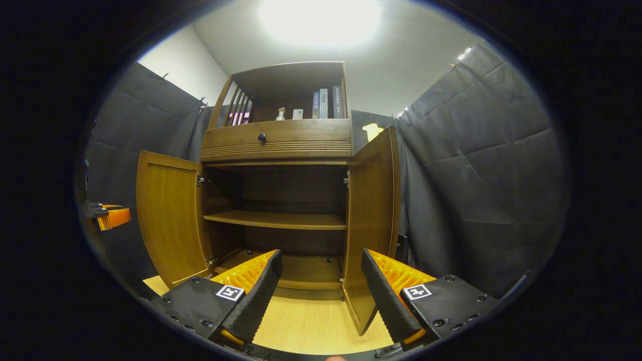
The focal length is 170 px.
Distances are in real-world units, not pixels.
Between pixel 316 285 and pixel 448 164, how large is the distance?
94.9 cm

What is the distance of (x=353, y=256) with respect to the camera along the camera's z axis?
1.282ft

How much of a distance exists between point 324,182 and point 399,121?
1161mm

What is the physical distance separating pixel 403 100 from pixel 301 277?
2.042m

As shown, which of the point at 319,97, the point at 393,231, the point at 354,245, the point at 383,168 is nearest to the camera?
the point at 393,231

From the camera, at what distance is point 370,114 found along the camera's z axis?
4.789ft

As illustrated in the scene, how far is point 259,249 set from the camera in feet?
2.765

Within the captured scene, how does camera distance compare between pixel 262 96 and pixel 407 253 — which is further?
pixel 407 253

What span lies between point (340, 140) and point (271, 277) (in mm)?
454

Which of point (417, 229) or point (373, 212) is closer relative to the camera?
point (373, 212)

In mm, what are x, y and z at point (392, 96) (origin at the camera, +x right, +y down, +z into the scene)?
(801, -1139, 1460)

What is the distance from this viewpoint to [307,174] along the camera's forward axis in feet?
2.698

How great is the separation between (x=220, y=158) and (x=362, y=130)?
4.203 feet

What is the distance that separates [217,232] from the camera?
0.572m

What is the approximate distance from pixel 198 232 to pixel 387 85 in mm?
2160

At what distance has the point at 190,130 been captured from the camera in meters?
0.934

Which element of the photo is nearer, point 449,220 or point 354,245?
point 354,245

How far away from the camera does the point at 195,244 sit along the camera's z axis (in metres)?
0.415

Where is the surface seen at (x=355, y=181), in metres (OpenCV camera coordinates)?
(0.083, -0.007, 0.396)

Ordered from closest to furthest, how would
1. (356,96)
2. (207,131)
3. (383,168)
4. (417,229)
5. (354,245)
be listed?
(383,168) → (354,245) → (207,131) → (417,229) → (356,96)

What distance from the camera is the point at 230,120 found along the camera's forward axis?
2.191 ft

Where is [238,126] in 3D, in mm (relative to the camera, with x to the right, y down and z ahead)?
(-300, -234, 490)

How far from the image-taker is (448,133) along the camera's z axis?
0.676 meters
